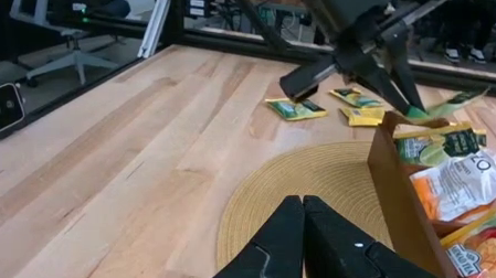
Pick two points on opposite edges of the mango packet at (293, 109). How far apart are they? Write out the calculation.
Actual size ≈ 7.4 cm
Edge pixels: (274, 109), (324, 109)
Size in the image = 324 − 274 = 50 px
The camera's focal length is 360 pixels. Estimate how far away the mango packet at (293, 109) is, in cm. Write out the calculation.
Depth = focal length × actual size ÷ size in the image = 360 × 7.4 ÷ 50 = 53.3 cm
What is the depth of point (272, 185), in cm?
35.7
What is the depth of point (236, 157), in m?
0.396
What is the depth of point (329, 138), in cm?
45.6
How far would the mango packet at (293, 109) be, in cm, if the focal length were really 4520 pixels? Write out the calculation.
Depth = focal length × actual size ÷ size in the image = 4520 × 7.4 ÷ 50 = 669.0 cm
